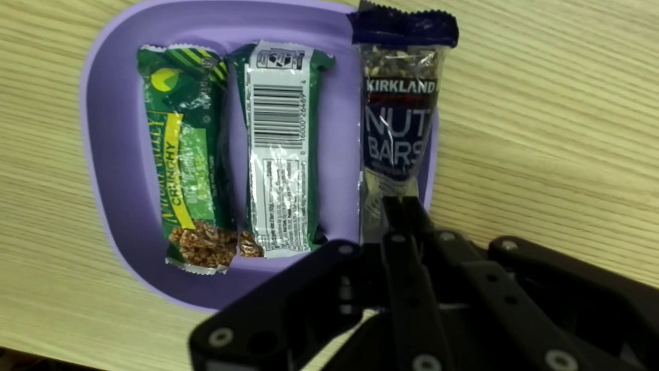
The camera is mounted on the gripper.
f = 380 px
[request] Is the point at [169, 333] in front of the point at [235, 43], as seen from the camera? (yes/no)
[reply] No.
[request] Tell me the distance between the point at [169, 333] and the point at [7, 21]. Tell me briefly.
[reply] From the point at [169, 333] to the point at [7, 21] it is 22.5 cm.
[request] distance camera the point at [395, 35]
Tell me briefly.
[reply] Measured from the camera, the point at [395, 35] is 13.8 cm away.
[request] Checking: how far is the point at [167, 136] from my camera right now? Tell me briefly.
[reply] The camera is separated from the point at [167, 136] by 19.4 cm.
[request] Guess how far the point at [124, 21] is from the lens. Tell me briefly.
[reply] The point at [124, 21] lies at roughly 17.4 cm from the camera.
